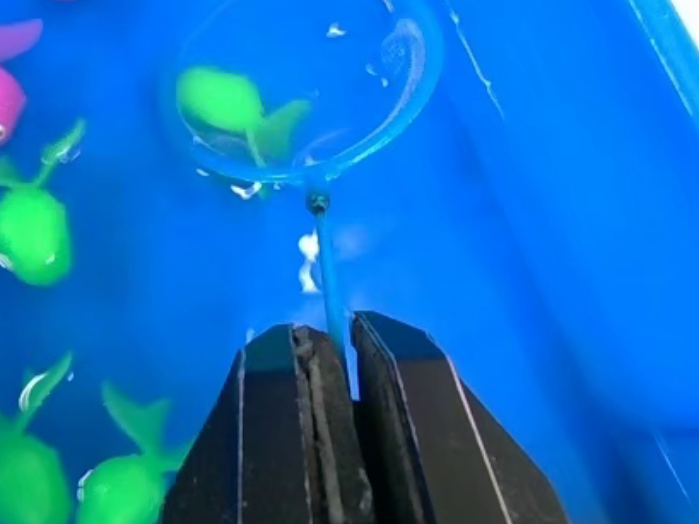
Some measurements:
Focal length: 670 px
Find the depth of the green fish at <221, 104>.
16.2 cm or so.
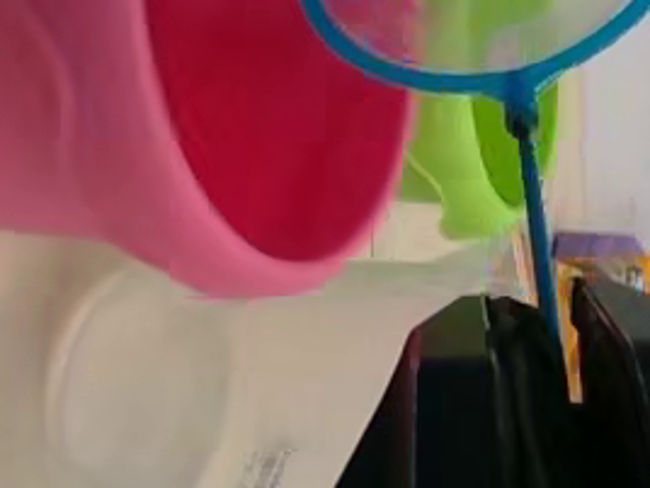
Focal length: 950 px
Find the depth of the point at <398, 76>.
16.5 cm or so.
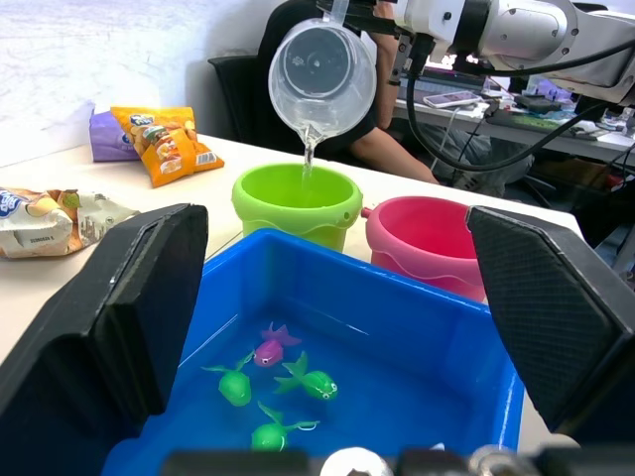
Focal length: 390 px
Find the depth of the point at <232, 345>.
28.2 cm or so.
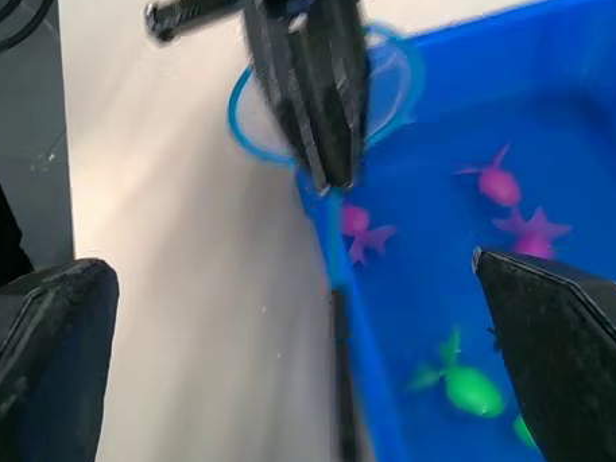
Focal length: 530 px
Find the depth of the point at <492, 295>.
9.9 cm or so.
